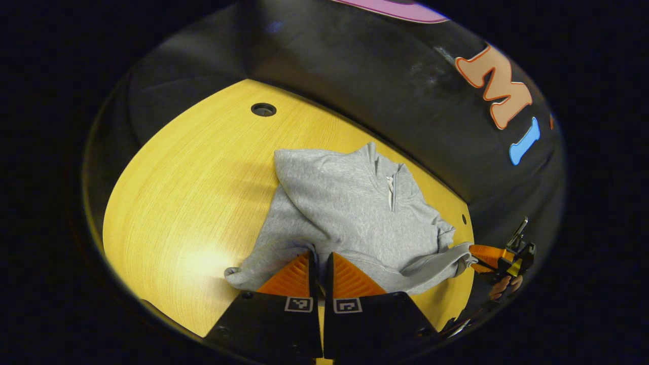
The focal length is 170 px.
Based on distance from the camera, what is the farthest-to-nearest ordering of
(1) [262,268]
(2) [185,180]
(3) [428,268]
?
(3) [428,268], (2) [185,180], (1) [262,268]

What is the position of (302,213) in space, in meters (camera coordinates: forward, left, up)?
(0.199, 0.027, -0.041)

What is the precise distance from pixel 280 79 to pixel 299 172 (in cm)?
27.1

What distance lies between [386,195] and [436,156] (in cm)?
28.3

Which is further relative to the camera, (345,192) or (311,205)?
(345,192)

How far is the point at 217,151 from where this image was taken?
0.670ft

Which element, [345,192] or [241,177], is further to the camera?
[345,192]

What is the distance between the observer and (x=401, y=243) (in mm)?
252

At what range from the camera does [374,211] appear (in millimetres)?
262

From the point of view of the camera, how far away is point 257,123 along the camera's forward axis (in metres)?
0.27

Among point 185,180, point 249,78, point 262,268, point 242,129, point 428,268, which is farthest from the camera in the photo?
point 249,78

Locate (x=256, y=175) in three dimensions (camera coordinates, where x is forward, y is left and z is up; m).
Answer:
(0.217, 0.097, 0.015)

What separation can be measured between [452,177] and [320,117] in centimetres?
51.5

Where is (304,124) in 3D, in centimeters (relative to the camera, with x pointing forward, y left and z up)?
(32.2, 4.2, 14.5)

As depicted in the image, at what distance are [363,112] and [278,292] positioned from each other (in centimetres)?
40.2

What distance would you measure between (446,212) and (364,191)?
408 millimetres

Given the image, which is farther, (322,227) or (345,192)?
(345,192)

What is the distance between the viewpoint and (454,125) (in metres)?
0.31

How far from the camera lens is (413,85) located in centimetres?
24.5

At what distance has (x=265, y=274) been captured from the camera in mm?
127

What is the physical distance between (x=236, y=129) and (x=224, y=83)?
0.21m

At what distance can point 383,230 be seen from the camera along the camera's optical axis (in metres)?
0.25

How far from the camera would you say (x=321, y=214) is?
0.657 ft
